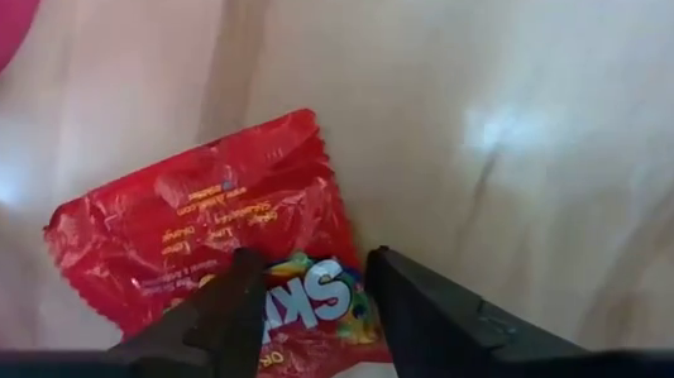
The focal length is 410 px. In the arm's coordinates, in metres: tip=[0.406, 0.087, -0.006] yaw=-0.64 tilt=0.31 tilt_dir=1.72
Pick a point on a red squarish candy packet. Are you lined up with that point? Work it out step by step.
Red squarish candy packet: pixel (209, 233)
Where the gripper would land: (323, 264)
Error right in the image ≈ -0.027 m
Error up in the image ≈ 0.010 m
Image right, in the arm's axes = (cos(yaw), sin(yaw)) = (cos(-0.64), sin(-0.64)) = (0.802, -0.597)
Image up, in the arm's axes = (-sin(yaw), cos(yaw)) = (0.597, 0.802)
Move = error right × image right + error up × image up = -0.027 × (0.802, -0.597) + 0.010 × (0.597, 0.802) = (-0.016, 0.024) m
Goal = tip + move = (0.406, 0.087) + (-0.016, 0.024) = (0.390, 0.111) m
Length of the move = √((-0.016)² + 0.024²) = 0.029 m
Lined up (within 0.02 m)? 0.029 ≥ 0.02, so no
